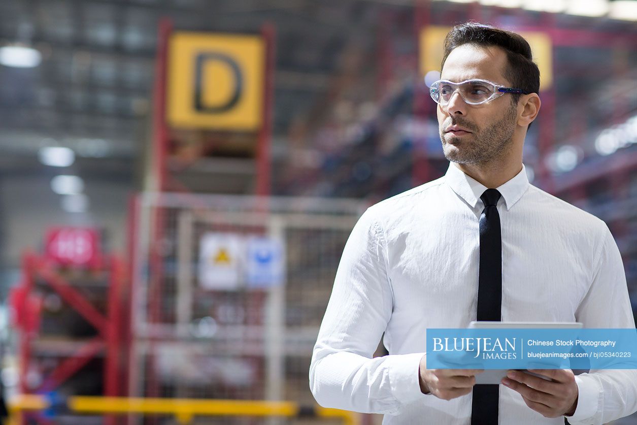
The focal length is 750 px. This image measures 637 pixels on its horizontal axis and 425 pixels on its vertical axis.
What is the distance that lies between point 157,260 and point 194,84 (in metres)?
1.83

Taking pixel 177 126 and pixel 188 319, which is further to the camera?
pixel 177 126

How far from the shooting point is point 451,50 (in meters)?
1.54

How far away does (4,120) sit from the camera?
1995 cm

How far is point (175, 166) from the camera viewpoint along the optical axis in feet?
26.2

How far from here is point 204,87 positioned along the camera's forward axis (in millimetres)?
7000

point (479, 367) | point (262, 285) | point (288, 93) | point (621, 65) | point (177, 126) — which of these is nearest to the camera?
point (479, 367)

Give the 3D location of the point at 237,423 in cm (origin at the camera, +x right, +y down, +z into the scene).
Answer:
(-67, 173, 616)

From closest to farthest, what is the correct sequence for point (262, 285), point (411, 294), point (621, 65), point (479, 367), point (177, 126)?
point (479, 367) → point (411, 294) → point (262, 285) → point (177, 126) → point (621, 65)

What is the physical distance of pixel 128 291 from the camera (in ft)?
26.7

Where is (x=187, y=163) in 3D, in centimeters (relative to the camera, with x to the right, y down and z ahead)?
(-138, -52, 786)

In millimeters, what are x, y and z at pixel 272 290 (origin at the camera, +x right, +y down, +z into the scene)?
(-362, 608, 5871)

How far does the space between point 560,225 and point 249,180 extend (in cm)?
703

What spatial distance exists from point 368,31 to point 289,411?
32.0ft

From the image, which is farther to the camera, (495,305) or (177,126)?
(177,126)

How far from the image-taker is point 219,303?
6031mm

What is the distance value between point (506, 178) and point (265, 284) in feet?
14.5

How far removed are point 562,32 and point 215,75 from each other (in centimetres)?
428

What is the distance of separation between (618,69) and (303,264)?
266 inches

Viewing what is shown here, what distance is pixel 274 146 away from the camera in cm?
2139

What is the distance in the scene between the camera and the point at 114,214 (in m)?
25.3

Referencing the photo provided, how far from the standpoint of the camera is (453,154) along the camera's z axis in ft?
4.82
